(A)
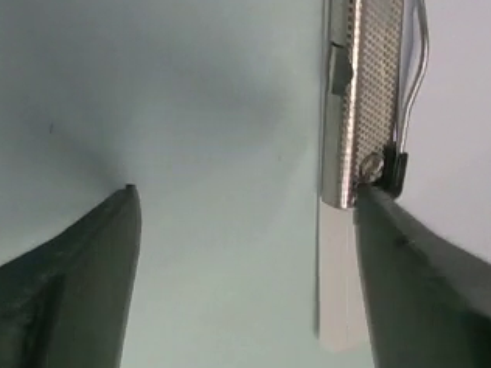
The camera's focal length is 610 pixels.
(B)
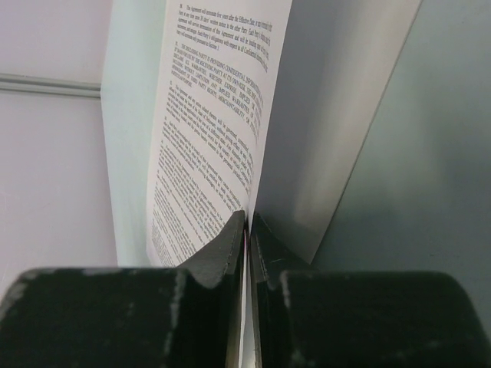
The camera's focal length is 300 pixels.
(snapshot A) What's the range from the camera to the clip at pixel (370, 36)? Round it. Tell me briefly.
Approximately 16cm.

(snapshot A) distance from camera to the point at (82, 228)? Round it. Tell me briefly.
Depth: 12cm.

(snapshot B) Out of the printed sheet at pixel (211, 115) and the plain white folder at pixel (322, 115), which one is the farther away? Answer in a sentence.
The more distant is the printed sheet.

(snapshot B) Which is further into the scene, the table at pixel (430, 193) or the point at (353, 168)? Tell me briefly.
The point at (353, 168).

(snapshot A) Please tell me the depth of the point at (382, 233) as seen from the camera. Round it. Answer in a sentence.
Its depth is about 12cm.

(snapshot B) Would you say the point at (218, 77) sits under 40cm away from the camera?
Yep.

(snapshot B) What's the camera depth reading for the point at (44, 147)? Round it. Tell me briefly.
About 68cm from the camera.

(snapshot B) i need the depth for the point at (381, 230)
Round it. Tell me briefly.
About 9cm from the camera.

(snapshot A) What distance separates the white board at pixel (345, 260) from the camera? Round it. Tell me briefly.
About 20cm.

